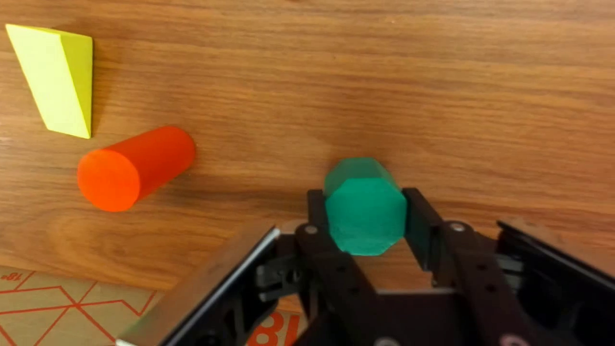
The orange-red cylinder located at (137, 168) width? Measure in centimetres. Roughly is fine. Spell it out.
=> Three centimetres.
How long is the orange-red cylinder located at (137, 168), measured along its longest visible side? Measure in centimetres. Roughly is fine. Spell it out.
=> Seven centimetres.
Which is further off, the yellow wedge located at (55, 80) or the orange-red cylinder located at (137, 168)?
=> The yellow wedge.
How far away does the block located at (365, 218) sit from the point where this was shot? Measure in centimetres. Roughly is fine. Spell it out.
=> Sixteen centimetres.
Q: distance between the orange-red cylinder located at (137, 168) and the block located at (365, 218)? Measure in centimetres. Roughly is fine. Spell it out.
=> Eleven centimetres.
